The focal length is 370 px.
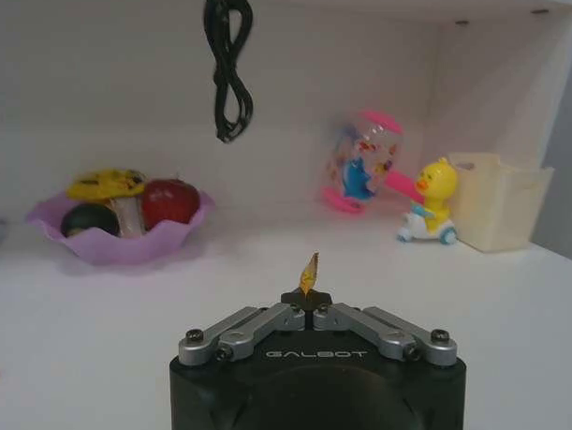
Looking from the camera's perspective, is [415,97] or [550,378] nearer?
[550,378]

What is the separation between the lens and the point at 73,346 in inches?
11.86

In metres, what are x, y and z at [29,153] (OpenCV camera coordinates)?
(-0.366, -0.088, 0.517)

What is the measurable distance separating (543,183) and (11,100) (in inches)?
28.98

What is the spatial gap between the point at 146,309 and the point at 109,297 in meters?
0.047

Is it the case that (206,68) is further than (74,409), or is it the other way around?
(206,68)

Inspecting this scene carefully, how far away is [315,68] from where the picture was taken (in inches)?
24.28

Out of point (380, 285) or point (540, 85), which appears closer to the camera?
point (380, 285)

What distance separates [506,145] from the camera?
1.860ft

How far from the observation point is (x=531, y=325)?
36.1 centimetres

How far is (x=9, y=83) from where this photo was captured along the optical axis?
484 mm

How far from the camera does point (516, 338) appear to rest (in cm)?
34.0

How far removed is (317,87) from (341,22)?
110 mm

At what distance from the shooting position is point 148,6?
507 mm

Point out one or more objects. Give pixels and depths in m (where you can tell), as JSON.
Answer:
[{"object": "duck toy", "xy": [431, 212], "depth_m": 0.541}, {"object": "small golden-yellow scrap", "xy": [311, 270]}, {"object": "beige box", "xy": [496, 202], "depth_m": 0.497}]

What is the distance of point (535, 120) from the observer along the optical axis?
20.46 inches

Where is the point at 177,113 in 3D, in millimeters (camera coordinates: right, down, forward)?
(-169, -157, 568)

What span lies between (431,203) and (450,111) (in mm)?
233
